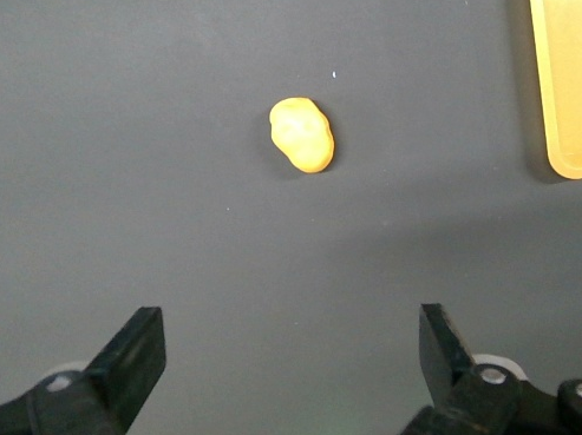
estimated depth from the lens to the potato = 51.8 centimeters
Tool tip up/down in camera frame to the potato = Up
